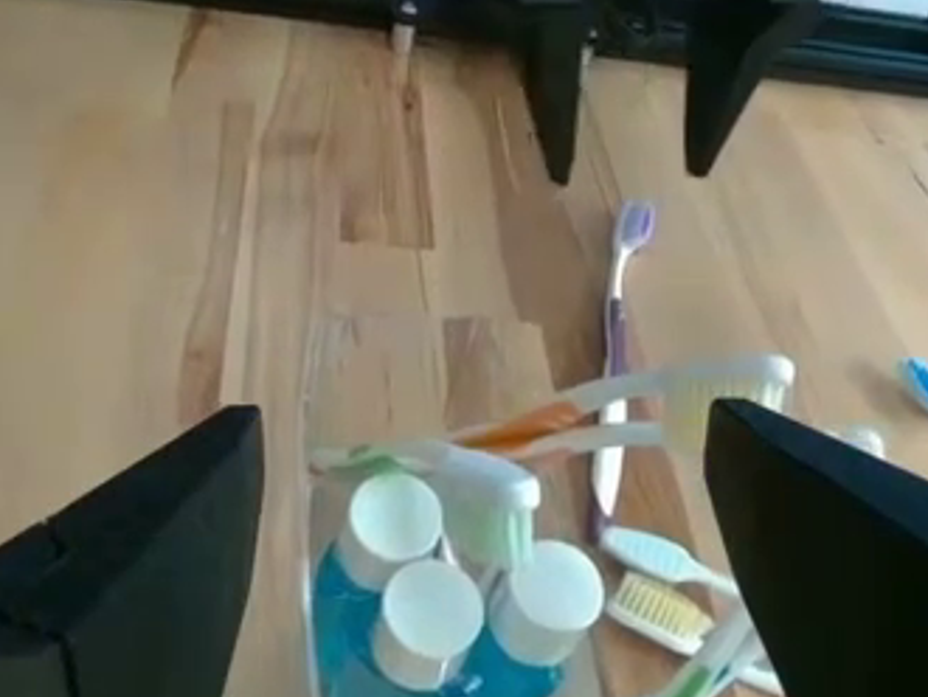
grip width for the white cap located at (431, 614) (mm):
21
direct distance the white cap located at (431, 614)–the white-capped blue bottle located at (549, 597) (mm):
28
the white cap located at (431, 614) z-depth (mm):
197
